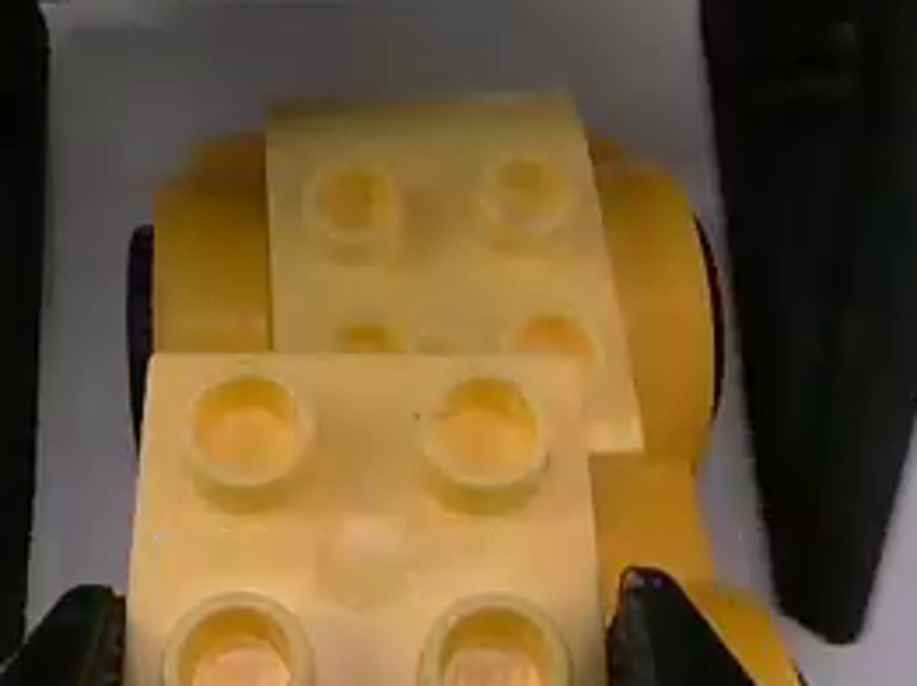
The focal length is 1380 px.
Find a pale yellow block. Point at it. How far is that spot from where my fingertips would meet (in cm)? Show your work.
Where the fingertips would meet: pixel (364, 659), depth ≈ 9.5 cm
Pale yellow block: pixel (439, 225), depth ≈ 12.6 cm
Ahead = object depth - fingertip depth = 12.6 - 9.5 = 3.1 cm
Right of the fingertips ≈ 0.7 cm
Down from the fingertips ≈ -2.8 cm
Total distance = √(ahead² + right² + down²) = √(3.1² + 0.7² + (-2.8)²) = 4.2 cm
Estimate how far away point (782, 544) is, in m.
0.14
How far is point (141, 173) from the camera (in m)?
0.18
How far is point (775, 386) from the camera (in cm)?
14.4
